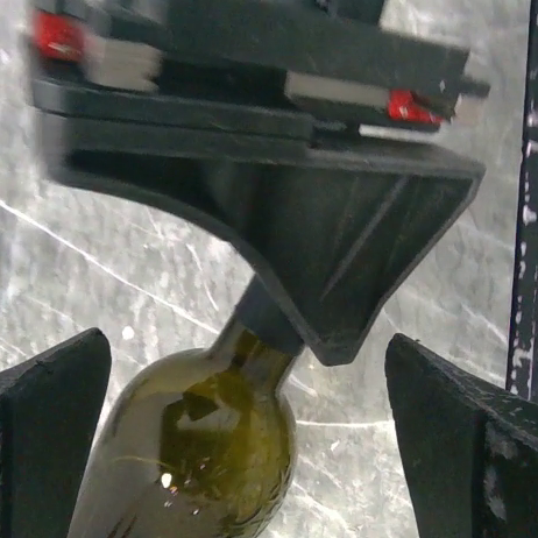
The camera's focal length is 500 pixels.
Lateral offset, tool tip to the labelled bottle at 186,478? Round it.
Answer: 0.02 m left
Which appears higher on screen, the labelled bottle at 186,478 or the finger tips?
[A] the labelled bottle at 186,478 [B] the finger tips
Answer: [B]
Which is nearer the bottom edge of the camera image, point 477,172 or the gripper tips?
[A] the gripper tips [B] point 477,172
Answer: [A]
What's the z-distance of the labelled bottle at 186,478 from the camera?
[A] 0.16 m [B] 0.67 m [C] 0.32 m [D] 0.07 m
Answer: [A]
